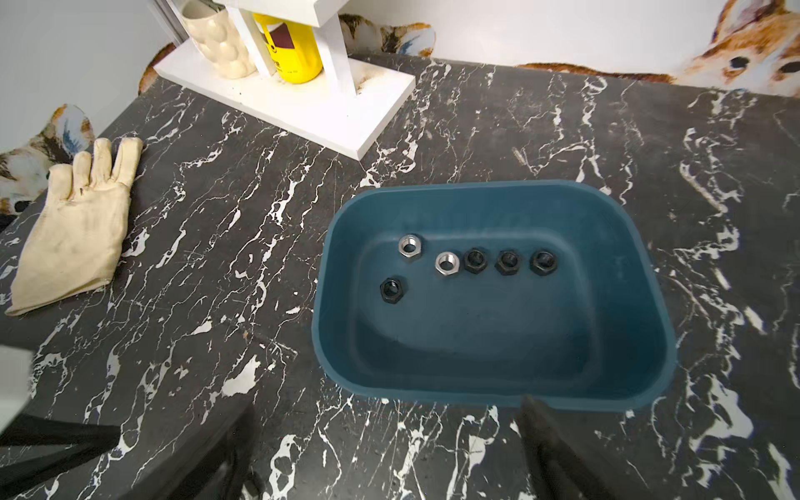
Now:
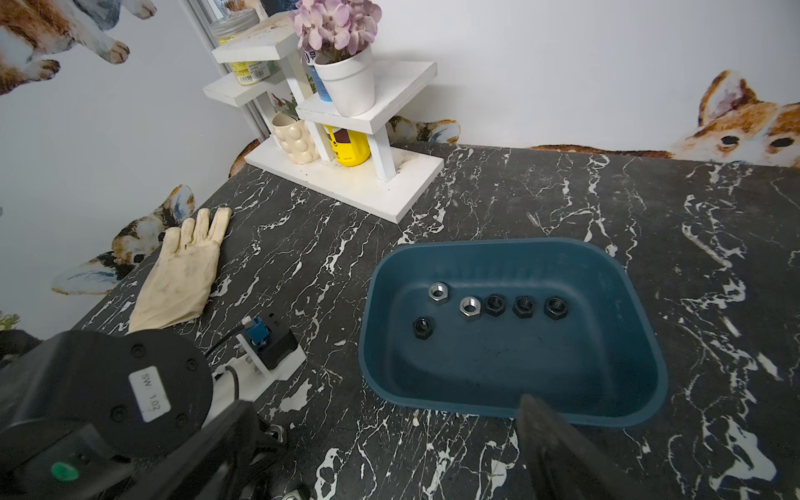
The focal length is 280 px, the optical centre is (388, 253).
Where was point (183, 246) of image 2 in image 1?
[77, 189]
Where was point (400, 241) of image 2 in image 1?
[363, 183]
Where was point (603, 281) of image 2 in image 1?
[603, 233]
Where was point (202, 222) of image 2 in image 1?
[102, 158]
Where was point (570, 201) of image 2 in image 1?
[561, 133]
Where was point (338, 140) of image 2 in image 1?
[277, 44]
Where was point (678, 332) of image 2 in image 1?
[668, 286]
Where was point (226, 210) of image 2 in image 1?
[135, 141]
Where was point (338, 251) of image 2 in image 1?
[286, 196]
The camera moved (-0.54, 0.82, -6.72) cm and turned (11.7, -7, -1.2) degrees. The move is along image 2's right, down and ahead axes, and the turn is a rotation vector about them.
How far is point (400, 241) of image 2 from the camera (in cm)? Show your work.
Match in image 1: (363, 183)
Lens distortion: small
Without the rotation = (363, 183) rotated by (-11.7, 7, 1.2) degrees = (398, 242)
Parallax in x = 398 − 400 = -2 px, too small to triangulate
Depth ≈ 42.9 cm
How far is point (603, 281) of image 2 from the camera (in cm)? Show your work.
Match in image 1: (603, 233)
Lens distortion: small
Without the rotation = (603, 233) rotated by (-11.7, 7, 1.2) degrees = (665, 297)
Parallax in x = 665 − 603 = 62 px
Pixels from centre = 665 − 388 = 277 px
Depth = (focal length × move right − pixels from centre × move ahead) / parallax = (280 × (-0.54) − 277 × (-6.72)) / 62 = (-151.2 − (-1861.44)) / 62 = 1710.24 / 62 = 27.6 cm
